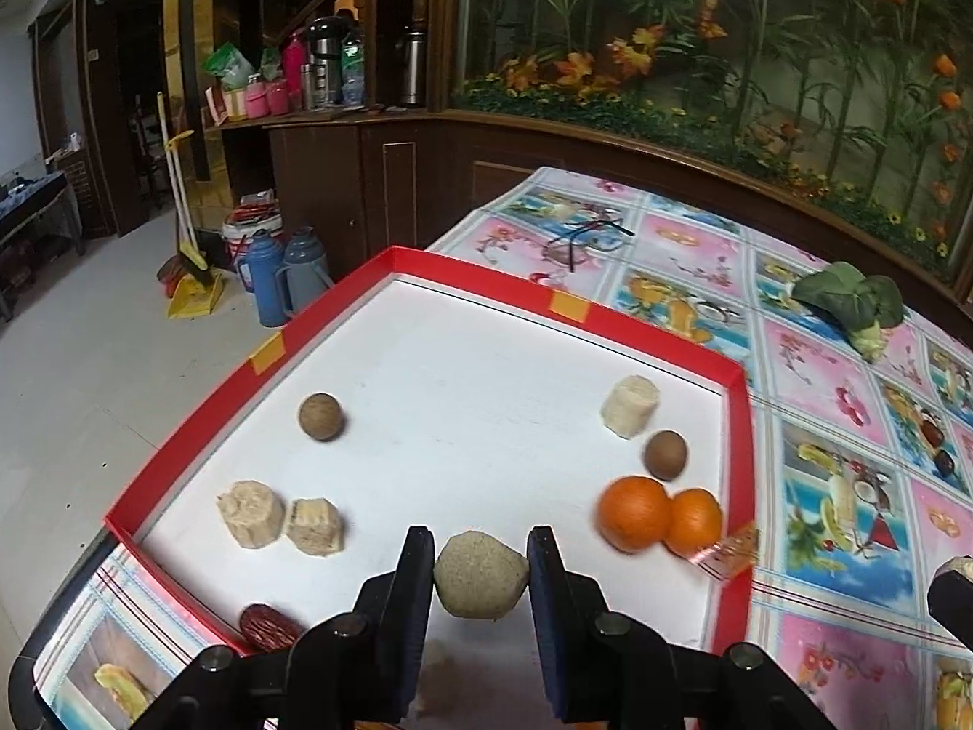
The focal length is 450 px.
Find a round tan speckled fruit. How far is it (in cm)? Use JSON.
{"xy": [480, 584], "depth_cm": 11.5}
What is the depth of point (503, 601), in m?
0.114
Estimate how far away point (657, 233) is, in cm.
45.0
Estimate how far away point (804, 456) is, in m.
0.241
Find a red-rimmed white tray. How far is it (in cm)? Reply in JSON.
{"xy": [738, 397], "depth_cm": 24.5}
